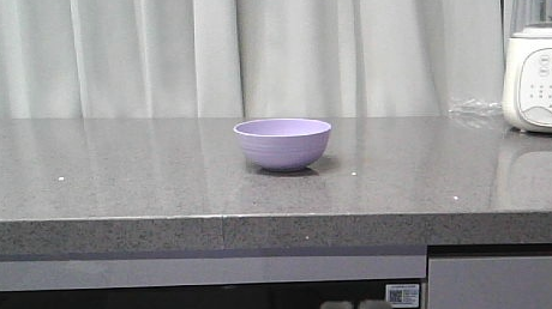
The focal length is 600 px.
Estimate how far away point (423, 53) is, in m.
1.233
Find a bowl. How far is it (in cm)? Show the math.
Location: (281, 144)
Edge pixels: (240, 144), (327, 144)
Span in pixels = 327 − 240 = 87 px
True span ≈ 11.5 cm
Depth = focal length × true span / span in pixels = 600 × 11.5 / 87 = 79.3 cm
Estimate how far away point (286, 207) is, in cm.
67.1
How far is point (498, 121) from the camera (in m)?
1.191
